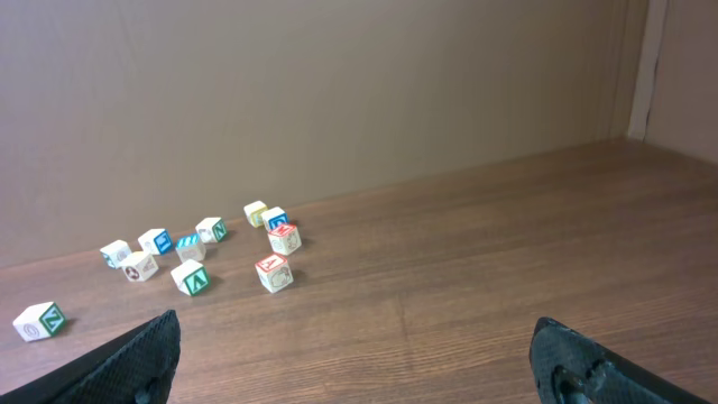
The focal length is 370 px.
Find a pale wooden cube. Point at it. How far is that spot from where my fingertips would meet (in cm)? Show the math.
Where the fingertips would meet: pixel (354, 334), depth ≈ 9.5 cm
Pale wooden cube: pixel (40, 321), depth ≈ 41.9 cm
Ahead = object depth - fingertip depth = 41.9 - 9.5 = 32.4 cm
Right of the fingertips ≈ -36.6 cm
Down from the fingertips ≈ 10.5 cm
Total distance = √(ahead² + right² + down²) = √(32.4² + (-36.6)² + 10.5²) = 50.0 cm
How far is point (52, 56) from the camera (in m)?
0.51
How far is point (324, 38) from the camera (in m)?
0.54
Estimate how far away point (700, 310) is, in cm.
29.8
